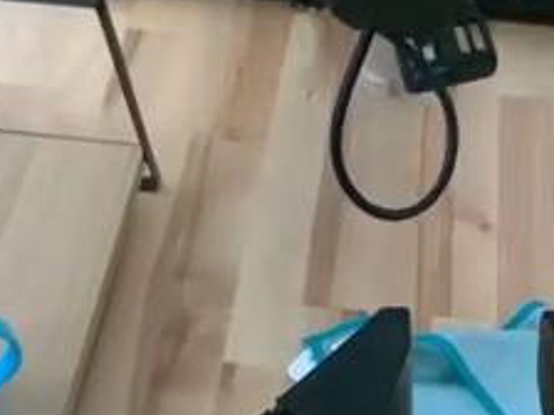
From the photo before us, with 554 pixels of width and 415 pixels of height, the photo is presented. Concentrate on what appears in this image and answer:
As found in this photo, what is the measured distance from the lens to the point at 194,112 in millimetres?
679

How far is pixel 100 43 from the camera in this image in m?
0.727

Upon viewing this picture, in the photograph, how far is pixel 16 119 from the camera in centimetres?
67.8

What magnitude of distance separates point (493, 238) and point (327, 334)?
0.489 ft

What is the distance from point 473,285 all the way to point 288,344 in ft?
0.461

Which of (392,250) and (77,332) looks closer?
(77,332)

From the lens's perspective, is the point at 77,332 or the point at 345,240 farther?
the point at 345,240

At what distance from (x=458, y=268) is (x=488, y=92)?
18.1 centimetres

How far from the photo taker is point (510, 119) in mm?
659

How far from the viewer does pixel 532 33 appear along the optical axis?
0.717m

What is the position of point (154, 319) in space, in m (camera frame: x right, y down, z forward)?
(-0.081, 0.078, 0.573)

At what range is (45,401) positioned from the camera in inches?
19.30

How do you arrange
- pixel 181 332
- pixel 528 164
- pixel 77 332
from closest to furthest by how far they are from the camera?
pixel 77 332 → pixel 181 332 → pixel 528 164

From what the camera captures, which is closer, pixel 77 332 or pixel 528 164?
pixel 77 332

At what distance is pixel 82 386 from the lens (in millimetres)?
548

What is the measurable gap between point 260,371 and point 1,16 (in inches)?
16.23

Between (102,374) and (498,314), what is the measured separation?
0.272 meters

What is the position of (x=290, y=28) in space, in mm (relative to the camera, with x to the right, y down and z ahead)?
(15, -162, 733)

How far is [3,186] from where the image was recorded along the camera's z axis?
1.902 ft

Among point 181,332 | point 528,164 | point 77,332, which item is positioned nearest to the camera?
point 77,332

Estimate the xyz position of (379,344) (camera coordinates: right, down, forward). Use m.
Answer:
(0.012, 0.016, 0.092)

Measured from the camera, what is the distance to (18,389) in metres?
0.496

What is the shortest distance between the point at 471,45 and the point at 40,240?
0.305 m
